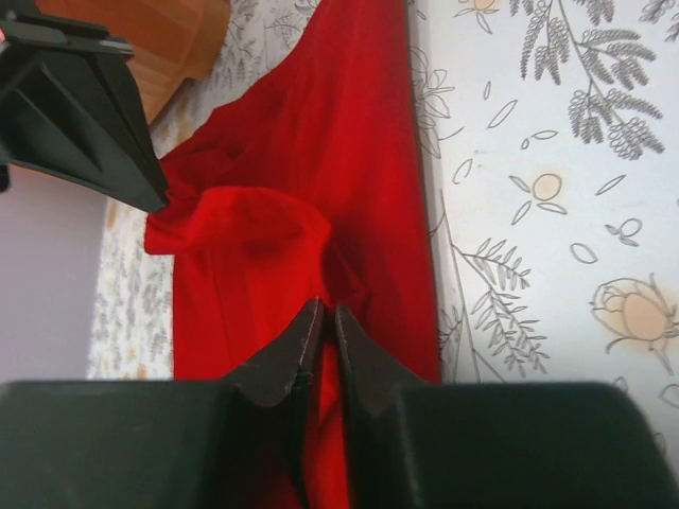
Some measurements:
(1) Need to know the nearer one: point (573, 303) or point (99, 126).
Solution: point (573, 303)
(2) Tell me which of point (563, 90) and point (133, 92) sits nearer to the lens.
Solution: point (563, 90)
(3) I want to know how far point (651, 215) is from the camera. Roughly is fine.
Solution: 12cm
